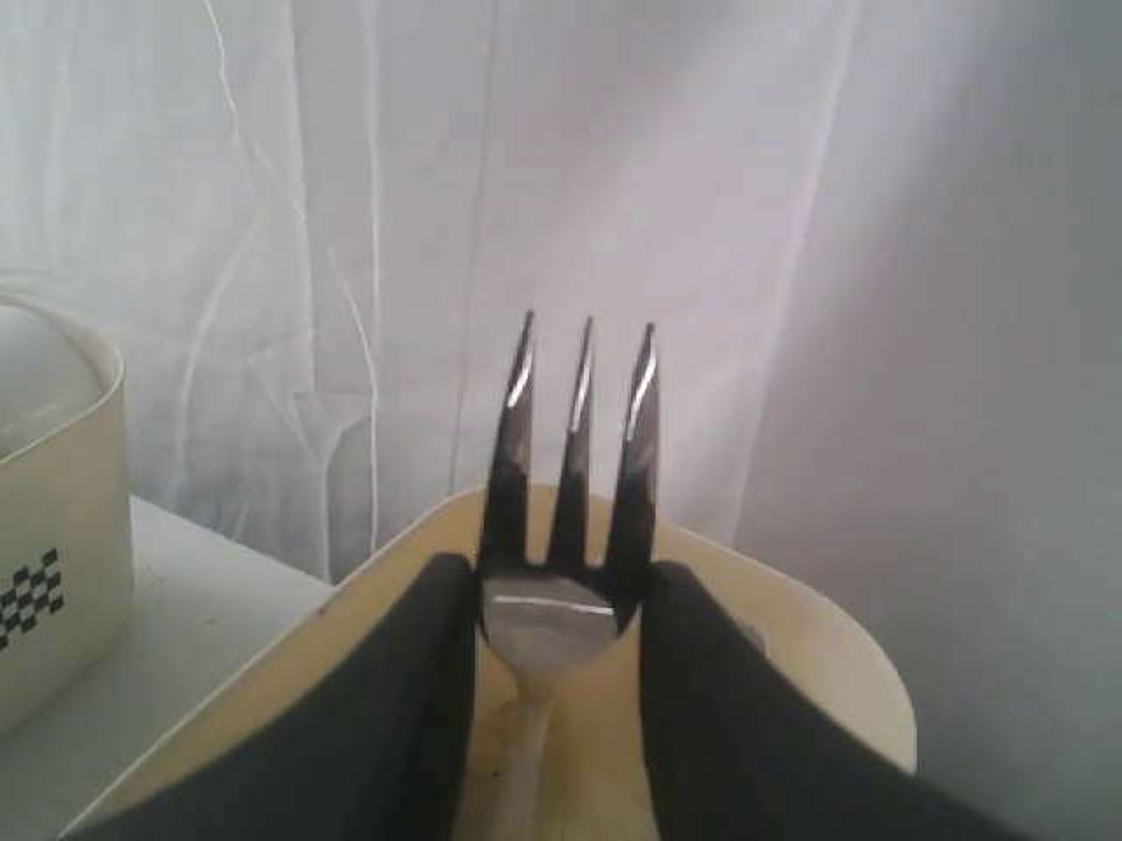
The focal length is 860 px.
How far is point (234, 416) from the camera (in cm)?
56.1
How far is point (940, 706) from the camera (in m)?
0.45
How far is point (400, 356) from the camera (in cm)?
48.7
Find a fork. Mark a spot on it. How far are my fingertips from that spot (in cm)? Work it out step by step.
Where the fingertips would meet: pixel (555, 614), depth ≈ 12.0 cm
Fork: pixel (554, 612), depth ≈ 11.2 cm
Ahead = object depth - fingertip depth = 11.2 - 12.0 = -0.8 cm
Right of the fingertips ≈ 0.0 cm
Down from the fingertips ≈ -0.2 cm
Total distance = √(ahead² + right² + down²) = √((-0.8)² + 0.0² + (-0.2)²) = 0.8 cm
